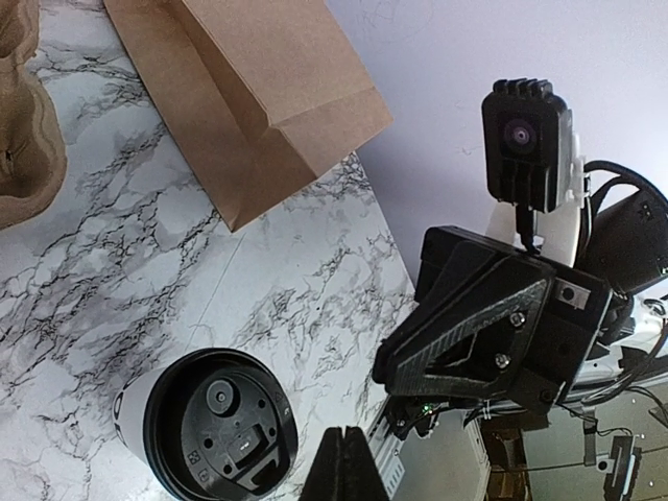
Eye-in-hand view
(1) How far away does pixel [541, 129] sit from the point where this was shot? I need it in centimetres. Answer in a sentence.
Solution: Seen from the camera, pixel [541, 129] lies at a depth of 11.6cm.
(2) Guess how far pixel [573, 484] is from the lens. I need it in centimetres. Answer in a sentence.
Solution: From the viewpoint of this photo, pixel [573, 484] is 245.9cm away.
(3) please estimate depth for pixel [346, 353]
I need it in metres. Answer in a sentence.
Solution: The estimated depth of pixel [346, 353] from the camera is 0.437m.
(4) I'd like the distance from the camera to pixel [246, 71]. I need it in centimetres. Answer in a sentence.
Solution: The camera is separated from pixel [246, 71] by 25.2cm.
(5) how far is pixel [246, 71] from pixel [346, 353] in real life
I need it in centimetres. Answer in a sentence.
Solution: The distance from pixel [346, 353] to pixel [246, 71] is 33.9cm.
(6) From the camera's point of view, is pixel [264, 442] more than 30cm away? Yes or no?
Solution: No
